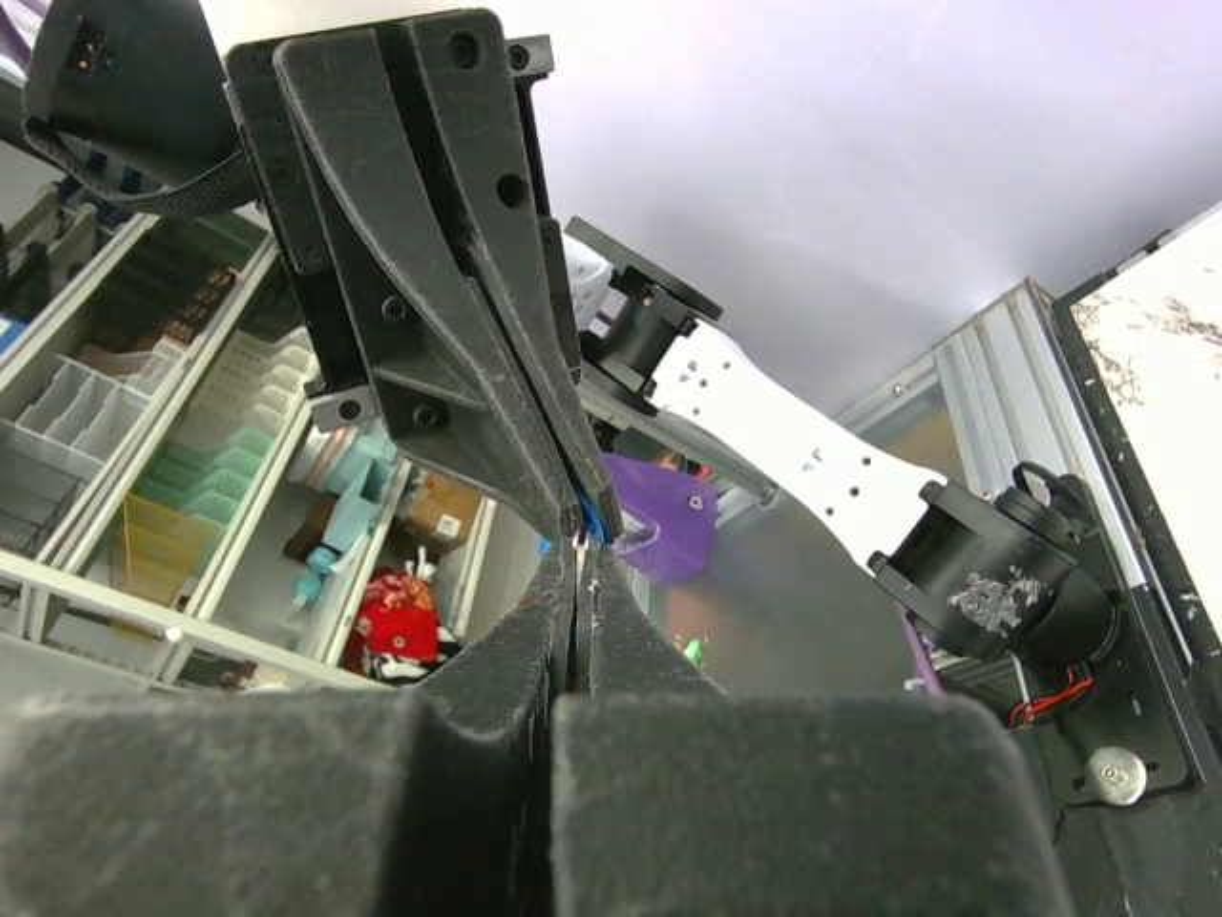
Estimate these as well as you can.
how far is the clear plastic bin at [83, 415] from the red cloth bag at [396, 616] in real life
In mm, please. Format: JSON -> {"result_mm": 950}
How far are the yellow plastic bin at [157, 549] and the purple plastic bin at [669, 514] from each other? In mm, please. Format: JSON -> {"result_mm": 1550}
